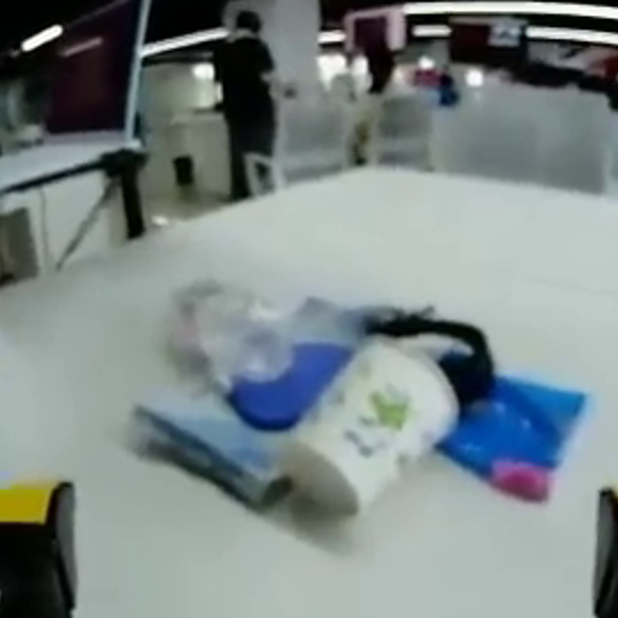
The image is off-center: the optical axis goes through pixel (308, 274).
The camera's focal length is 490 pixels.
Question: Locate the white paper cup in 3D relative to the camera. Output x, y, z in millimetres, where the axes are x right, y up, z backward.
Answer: (31, -65, -236)

